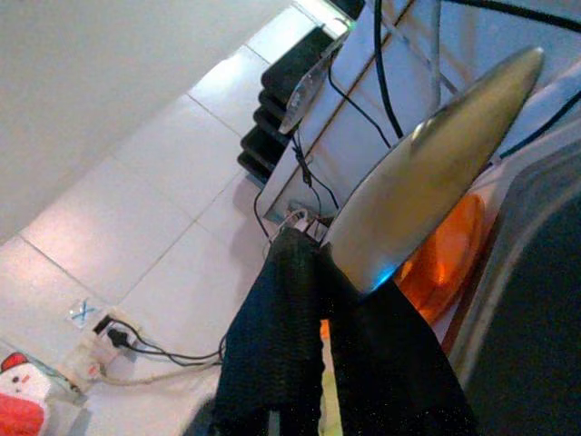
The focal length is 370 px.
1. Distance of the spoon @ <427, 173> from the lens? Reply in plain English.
65 mm.
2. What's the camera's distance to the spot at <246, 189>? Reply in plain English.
It's about 993 mm away.
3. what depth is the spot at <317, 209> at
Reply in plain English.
Depth: 803 mm.
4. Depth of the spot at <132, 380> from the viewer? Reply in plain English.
That's 778 mm.
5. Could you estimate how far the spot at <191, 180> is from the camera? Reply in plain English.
Depth: 958 mm.
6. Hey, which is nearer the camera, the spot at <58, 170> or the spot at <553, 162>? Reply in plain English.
The spot at <553, 162> sits closer.
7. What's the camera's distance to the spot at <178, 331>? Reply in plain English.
Somewhere near 829 mm.
